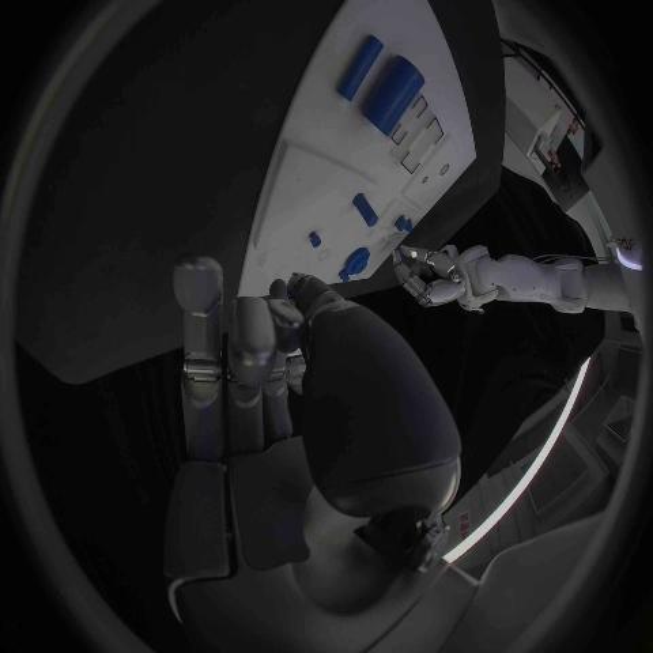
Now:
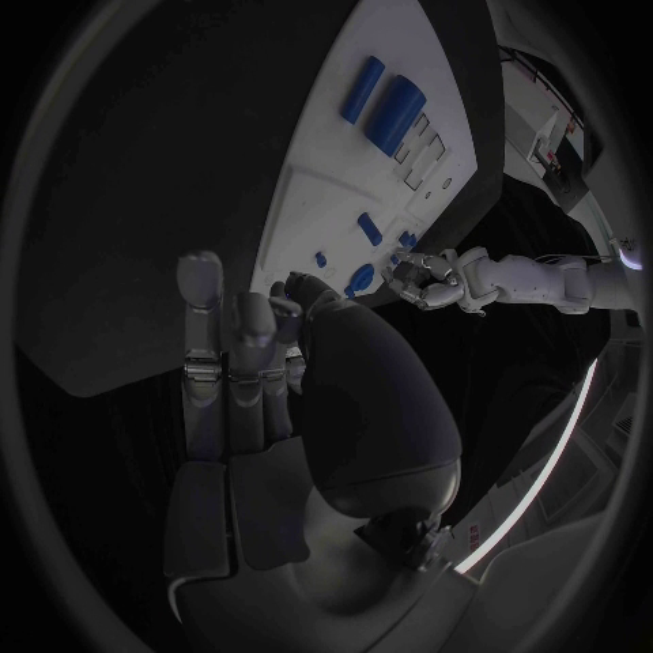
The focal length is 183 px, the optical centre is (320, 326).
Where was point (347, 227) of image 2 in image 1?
[342, 207]
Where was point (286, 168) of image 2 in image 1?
[280, 143]
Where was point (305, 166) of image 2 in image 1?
[300, 142]
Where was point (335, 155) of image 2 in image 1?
[330, 133]
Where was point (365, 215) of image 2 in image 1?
[361, 196]
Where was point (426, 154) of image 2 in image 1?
[424, 137]
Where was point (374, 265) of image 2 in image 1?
[370, 250]
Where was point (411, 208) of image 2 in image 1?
[408, 192]
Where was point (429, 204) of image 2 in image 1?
[426, 189]
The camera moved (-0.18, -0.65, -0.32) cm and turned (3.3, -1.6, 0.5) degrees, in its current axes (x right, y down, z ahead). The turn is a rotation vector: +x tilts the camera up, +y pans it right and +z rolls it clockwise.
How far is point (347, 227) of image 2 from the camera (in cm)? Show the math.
Same point in image 1: (342, 207)
Lens distortion: too large to triangulate
Estimated depth ≈ 23.0 cm
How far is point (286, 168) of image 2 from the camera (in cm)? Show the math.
Same point in image 1: (280, 143)
Lens distortion: too large to triangulate
Estimated depth ≈ 13.8 cm
